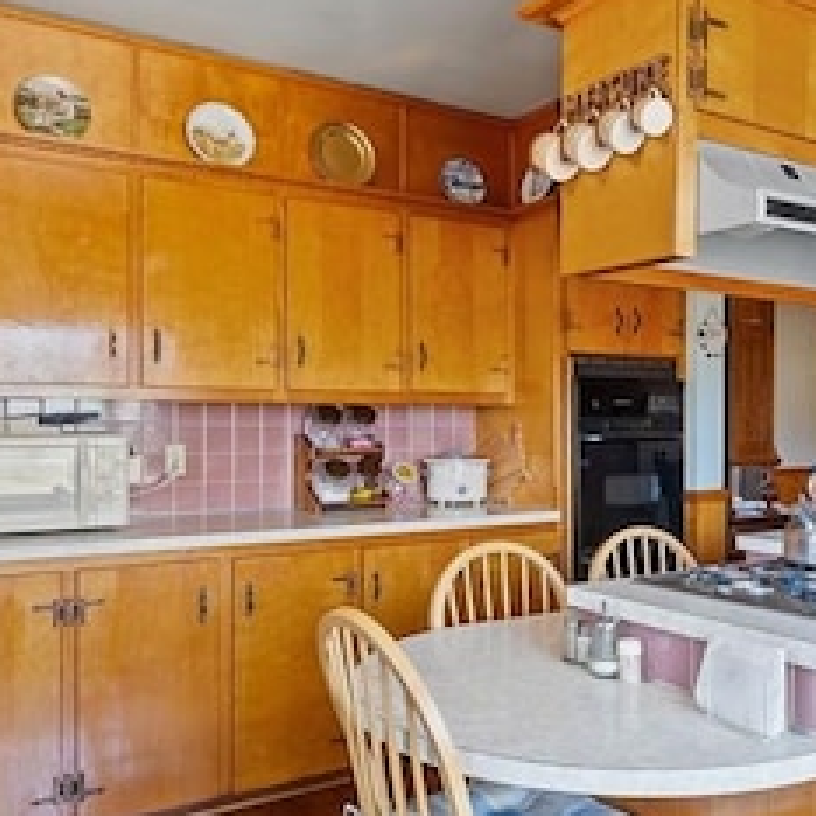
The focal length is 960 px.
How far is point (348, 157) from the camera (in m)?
3.691
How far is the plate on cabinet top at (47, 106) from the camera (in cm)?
307.2
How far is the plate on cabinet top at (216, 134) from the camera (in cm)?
339.5
